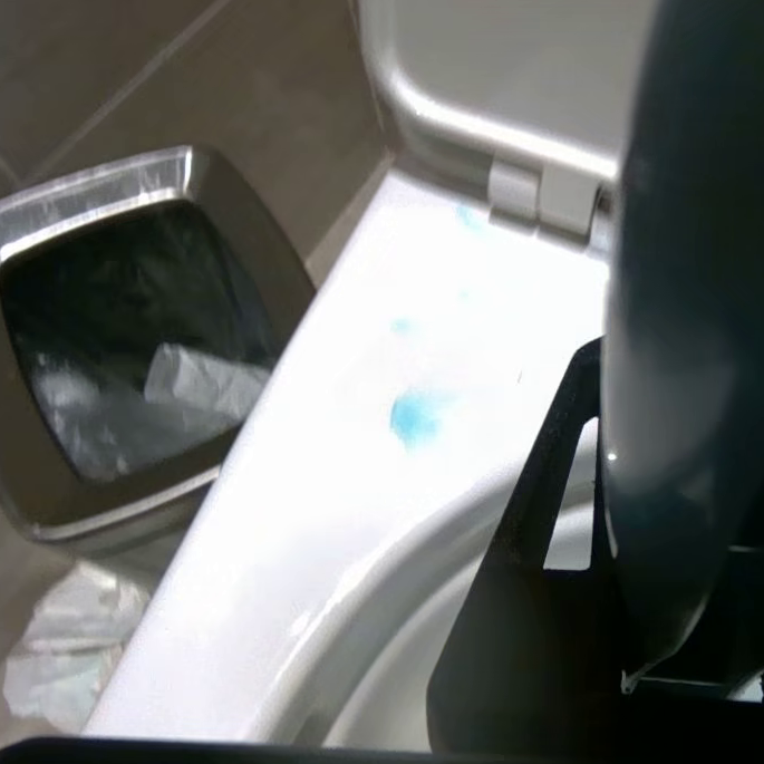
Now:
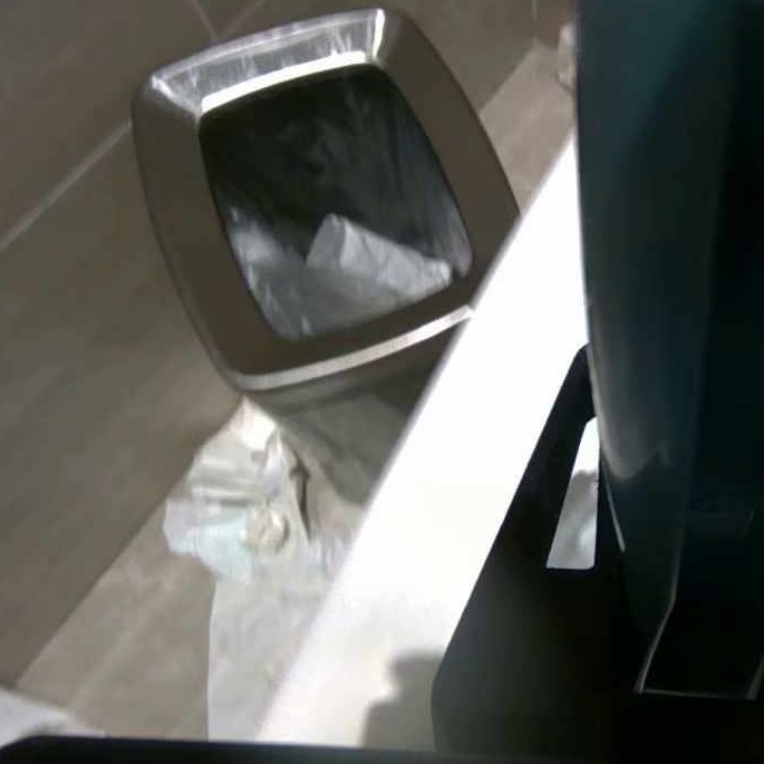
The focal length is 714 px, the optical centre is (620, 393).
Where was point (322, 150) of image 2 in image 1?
[146, 282]
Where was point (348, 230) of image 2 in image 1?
[183, 357]
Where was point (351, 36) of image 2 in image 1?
[160, 174]
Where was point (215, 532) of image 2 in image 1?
[64, 686]
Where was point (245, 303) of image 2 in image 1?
[50, 451]
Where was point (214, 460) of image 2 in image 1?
[57, 608]
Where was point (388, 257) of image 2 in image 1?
[230, 379]
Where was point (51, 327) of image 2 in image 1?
out of view
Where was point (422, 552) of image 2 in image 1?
[163, 710]
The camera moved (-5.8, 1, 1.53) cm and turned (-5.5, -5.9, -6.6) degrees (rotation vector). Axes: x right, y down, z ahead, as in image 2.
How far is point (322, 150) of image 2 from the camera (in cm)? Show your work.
Match in image 1: (146, 282)
Lens distortion: too large to triangulate
Depth ~ 49.2 cm
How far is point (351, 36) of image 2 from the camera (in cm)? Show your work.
Match in image 1: (160, 174)
Lens distortion: too large to triangulate
Depth ~ 43.6 cm
